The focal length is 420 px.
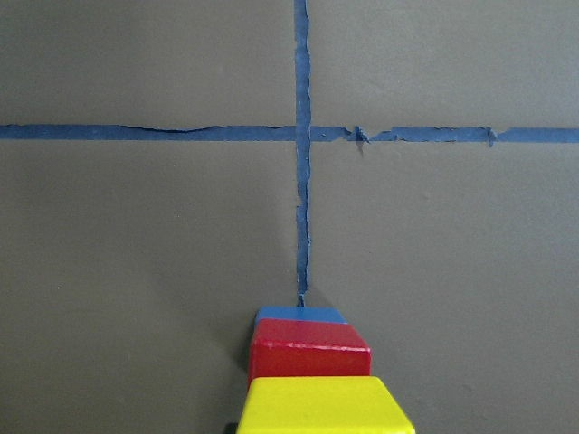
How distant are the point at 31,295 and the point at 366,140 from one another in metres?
0.24

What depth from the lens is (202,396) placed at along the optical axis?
0.27 metres

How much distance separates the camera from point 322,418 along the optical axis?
136 millimetres

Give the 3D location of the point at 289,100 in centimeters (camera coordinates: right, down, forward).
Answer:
(0.0, -7.9, 28.0)

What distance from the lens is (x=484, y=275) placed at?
280 millimetres

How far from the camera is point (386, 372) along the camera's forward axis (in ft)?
0.90

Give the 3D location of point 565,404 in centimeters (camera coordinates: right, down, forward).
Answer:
(18.4, 12.3, 27.8)

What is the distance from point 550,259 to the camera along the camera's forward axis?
0.28 m

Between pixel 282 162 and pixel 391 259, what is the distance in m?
0.10

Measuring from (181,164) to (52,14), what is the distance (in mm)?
132

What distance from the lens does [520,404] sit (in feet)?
0.91

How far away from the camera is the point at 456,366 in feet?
0.91

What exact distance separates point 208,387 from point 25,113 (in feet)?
0.70

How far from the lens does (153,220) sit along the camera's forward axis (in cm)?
27.3

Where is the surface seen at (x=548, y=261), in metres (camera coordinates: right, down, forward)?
(0.174, 0.028, 0.282)

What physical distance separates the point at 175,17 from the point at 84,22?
0.06m

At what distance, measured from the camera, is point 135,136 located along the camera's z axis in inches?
10.84

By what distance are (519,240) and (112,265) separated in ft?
0.88
